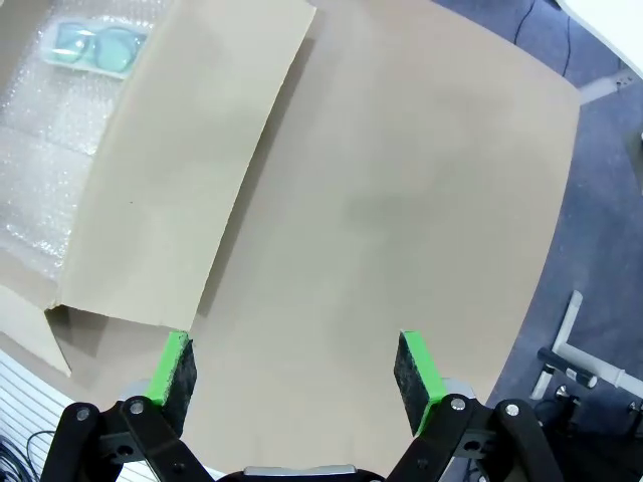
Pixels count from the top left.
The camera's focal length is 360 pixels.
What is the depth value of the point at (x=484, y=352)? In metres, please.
Along the camera's viewing axis, the point at (x=484, y=352) is 0.359 m out.
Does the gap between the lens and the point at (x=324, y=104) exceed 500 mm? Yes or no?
no
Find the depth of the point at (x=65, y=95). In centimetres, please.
From the viewpoint of this photo, the point at (x=65, y=95) is 31.8 cm away.
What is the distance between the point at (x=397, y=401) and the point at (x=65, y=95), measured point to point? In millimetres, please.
The segment joining the point at (x=397, y=401) and the point at (x=65, y=95) has a length of 509 mm.
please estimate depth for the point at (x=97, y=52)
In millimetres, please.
Relative to the camera, the point at (x=97, y=52) sits at a depth of 295 mm.
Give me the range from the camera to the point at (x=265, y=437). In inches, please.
In camera coordinates, the point at (x=265, y=437) has a depth of 14.0 in.
